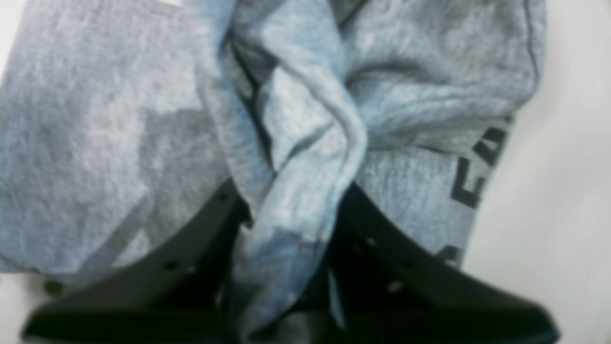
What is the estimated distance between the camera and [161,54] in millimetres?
119

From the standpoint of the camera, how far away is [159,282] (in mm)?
51

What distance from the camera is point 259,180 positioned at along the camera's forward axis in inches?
3.37

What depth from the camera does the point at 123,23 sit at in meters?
0.119

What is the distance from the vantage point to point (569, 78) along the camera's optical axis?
135 mm

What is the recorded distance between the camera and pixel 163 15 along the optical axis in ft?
0.391

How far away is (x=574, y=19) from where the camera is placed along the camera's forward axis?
131mm

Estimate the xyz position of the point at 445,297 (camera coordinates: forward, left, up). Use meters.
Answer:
(0.050, -0.027, -0.024)

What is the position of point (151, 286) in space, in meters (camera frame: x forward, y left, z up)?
(0.050, 0.030, -0.022)

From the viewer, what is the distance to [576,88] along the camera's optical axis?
13.6 centimetres

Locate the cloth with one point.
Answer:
[71, 144]
